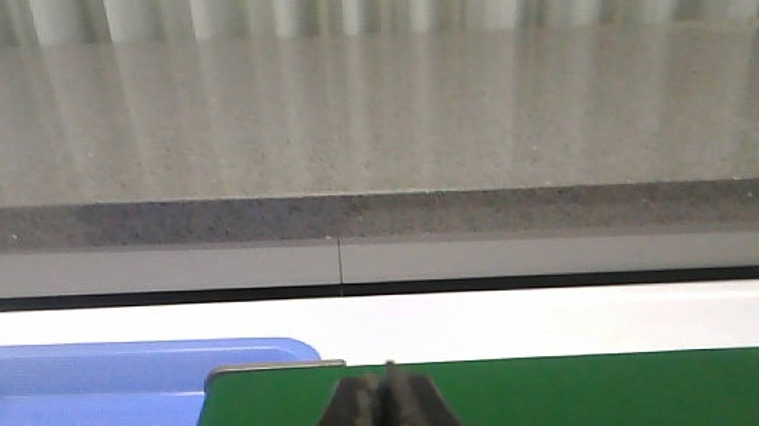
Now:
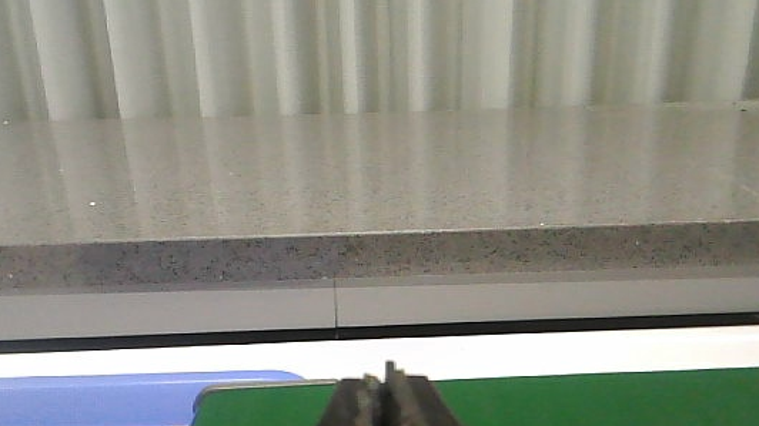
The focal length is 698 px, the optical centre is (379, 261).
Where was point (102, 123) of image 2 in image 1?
[93, 48]
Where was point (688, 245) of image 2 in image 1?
[695, 202]
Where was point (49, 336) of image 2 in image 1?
[56, 293]
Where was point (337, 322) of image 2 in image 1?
[341, 279]
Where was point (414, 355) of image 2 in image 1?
[419, 316]
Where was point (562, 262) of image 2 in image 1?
[567, 219]
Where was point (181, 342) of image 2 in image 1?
[188, 298]
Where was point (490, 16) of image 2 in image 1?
out of view
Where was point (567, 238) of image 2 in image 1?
[572, 196]
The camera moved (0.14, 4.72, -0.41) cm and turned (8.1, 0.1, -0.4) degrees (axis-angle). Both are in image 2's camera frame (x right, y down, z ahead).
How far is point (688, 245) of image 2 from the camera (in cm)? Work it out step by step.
Match in image 1: (695, 202)
Lens distortion: small
Without the rotation = (695, 202) rotated by (-8.1, -0.1, 0.4) degrees = (693, 303)
Disparity in y = 303 - 245 = 58 px
Pixels from centre = 303 - 261 = 42 px
Depth = (focal length × move down - pixels from centre × move ahead) / disparity = (698 × 4.72 - 42 × (-0.41)) / 58 = (3294.56 - (-17.22)) / 58 = 3311.78 / 58 = 57.1 cm
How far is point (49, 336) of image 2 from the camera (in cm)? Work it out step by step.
Match in image 1: (56, 293)
Lens distortion: small
Without the rotation = (56, 293) rotated by (-8.1, -0.1, 0.4) degrees = (49, 391)
Disparity in y = 391 - 336 = 55 px
Pixels from centre = 391 - 261 = 130 px
Depth = (focal length × move down - pixels from centre × move ahead) / disparity = (698 × 4.72 - 130 × (-0.41)) / 55 = (3294.56 - (-53.3)) / 55 = 3347.86 / 55 = 60.9 cm
